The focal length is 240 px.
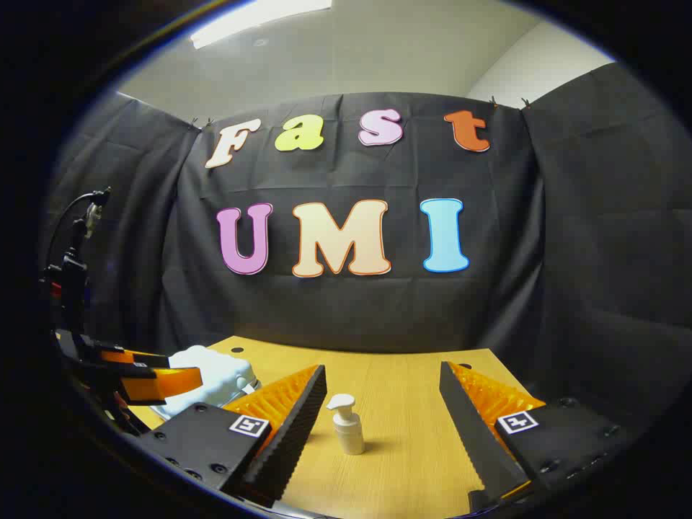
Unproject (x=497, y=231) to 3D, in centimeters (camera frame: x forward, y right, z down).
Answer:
(53.7, 41.6, -9.5)

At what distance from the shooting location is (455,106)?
21.11 inches

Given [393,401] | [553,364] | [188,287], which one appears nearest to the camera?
[393,401]

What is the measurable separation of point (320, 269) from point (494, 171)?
1.978 ft

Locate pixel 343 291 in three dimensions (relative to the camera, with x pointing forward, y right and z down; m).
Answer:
(0.624, -0.008, 0.099)

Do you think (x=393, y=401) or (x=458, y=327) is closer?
(x=393, y=401)

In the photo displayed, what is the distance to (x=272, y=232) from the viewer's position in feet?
2.135

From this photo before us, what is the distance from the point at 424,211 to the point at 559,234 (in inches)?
17.63

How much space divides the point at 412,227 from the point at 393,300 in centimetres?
22.9

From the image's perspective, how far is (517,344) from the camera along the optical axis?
1.837ft

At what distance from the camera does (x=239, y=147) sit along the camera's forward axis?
0.654 m

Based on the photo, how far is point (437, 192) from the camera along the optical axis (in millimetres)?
564

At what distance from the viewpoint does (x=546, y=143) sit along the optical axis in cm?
44.2

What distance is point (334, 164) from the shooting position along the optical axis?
0.607 m

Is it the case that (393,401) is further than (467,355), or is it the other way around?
(467,355)

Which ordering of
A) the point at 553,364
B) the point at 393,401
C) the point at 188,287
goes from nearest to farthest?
the point at 393,401 → the point at 553,364 → the point at 188,287

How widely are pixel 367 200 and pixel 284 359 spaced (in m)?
0.553

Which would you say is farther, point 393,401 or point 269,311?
point 269,311

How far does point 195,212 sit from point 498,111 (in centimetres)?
113.2

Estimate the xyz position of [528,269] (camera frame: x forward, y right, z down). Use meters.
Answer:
(0.539, 0.543, 0.030)

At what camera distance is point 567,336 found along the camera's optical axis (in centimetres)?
42.0

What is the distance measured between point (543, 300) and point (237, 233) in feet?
3.343

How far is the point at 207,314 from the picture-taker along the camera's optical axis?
742 mm
